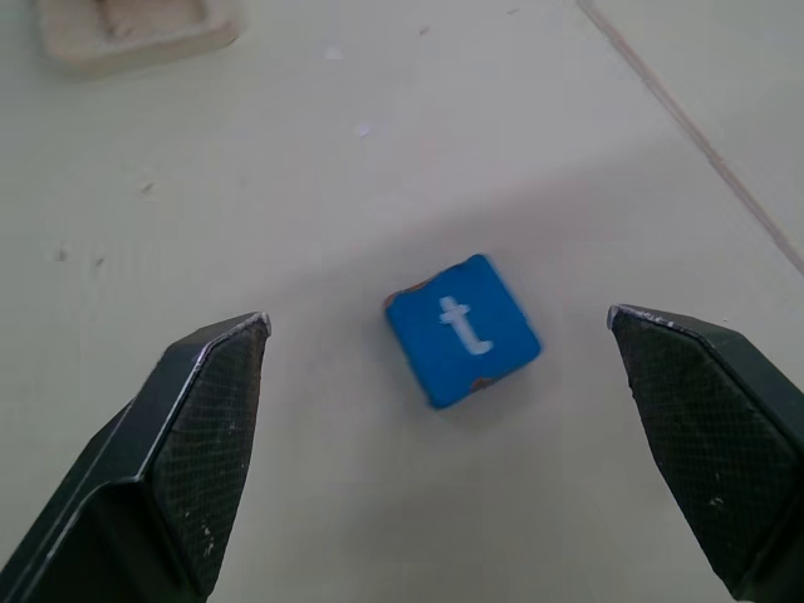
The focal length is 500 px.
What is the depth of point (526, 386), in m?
0.126
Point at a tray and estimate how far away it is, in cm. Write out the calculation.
Position in the image: (132, 29)
Opposite edges: (40, 37), (235, 37)
Span in the image = 235 - 40 = 195 px
True span ≈ 6.7 cm
Distance = focal length * true span / span in the image = 500 * 6.7 / 195 = 17.2 cm
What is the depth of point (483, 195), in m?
0.152
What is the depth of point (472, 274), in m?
0.132
